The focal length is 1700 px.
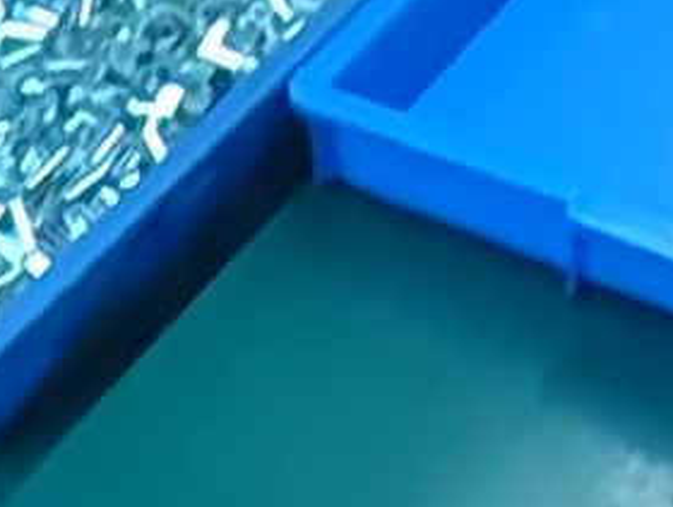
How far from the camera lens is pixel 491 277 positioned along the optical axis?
539 millimetres

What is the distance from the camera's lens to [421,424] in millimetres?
488

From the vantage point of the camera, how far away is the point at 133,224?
1.632ft

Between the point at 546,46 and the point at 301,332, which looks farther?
the point at 546,46

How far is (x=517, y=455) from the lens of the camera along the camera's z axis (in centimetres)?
48.9

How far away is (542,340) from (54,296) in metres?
0.150

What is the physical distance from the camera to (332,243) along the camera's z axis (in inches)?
21.55

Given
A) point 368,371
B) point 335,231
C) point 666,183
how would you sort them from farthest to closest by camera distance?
point 666,183
point 335,231
point 368,371

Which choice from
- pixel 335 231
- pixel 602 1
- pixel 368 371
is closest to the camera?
pixel 368 371

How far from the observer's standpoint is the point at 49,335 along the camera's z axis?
0.486 meters

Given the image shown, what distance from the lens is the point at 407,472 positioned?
1.562ft

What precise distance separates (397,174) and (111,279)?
99 mm

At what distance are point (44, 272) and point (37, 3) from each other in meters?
0.128

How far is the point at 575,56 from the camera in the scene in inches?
33.51

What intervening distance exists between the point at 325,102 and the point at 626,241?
10.6cm

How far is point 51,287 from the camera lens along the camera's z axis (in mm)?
487

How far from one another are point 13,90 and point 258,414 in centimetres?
15.1

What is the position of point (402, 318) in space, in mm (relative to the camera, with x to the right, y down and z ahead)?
(20, 19, 514)

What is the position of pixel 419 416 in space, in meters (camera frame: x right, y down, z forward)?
(0.023, 0.046, 0.488)

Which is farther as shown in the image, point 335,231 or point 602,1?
point 602,1

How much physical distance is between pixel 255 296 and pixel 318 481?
6.7 cm

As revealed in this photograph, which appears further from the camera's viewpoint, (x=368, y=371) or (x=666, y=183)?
(x=666, y=183)

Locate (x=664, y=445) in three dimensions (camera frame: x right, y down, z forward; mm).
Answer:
(92, 54, 499)
